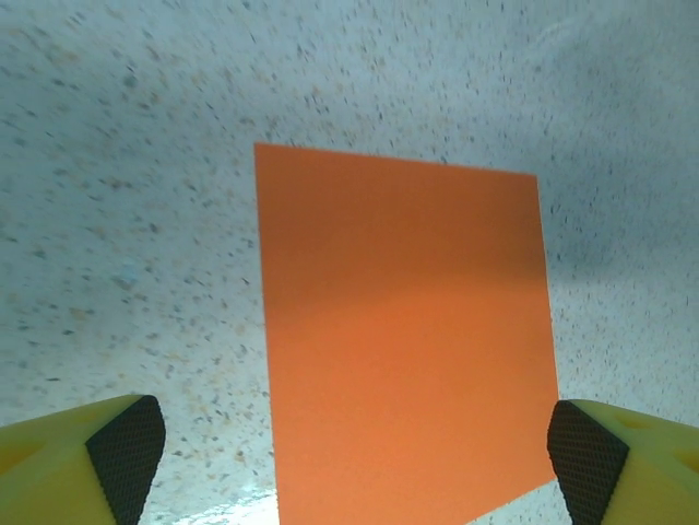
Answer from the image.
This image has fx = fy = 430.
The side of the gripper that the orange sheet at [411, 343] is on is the right.
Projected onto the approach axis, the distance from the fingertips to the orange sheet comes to 4.0 inches.
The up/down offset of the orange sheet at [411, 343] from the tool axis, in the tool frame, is 2.3 inches down.
